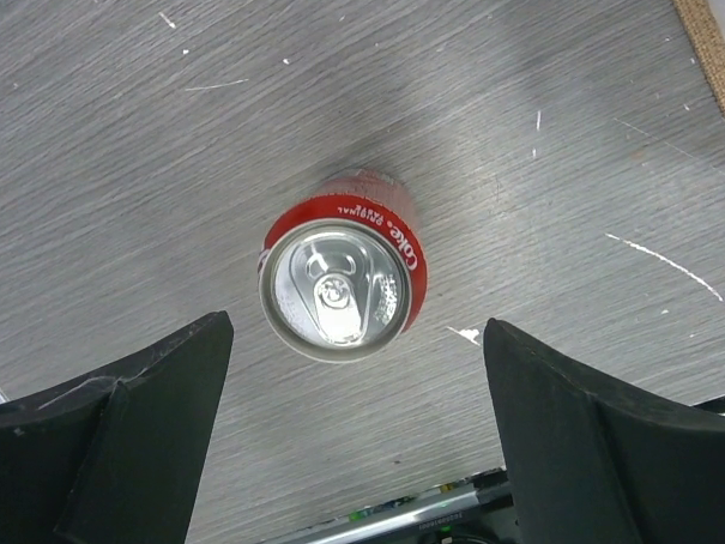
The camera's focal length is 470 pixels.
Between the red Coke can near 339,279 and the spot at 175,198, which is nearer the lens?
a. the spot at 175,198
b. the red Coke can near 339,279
b.

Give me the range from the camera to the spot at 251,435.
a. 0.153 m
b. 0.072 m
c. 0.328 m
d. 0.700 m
c.

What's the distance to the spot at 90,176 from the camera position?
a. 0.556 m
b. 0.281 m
b.

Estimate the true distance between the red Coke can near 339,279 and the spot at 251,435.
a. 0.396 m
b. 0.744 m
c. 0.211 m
c.

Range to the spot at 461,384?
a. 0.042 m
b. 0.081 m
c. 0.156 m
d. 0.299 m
d.

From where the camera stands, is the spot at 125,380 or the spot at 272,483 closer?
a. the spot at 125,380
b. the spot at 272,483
a.

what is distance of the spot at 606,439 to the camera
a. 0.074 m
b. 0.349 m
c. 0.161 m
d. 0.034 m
a.

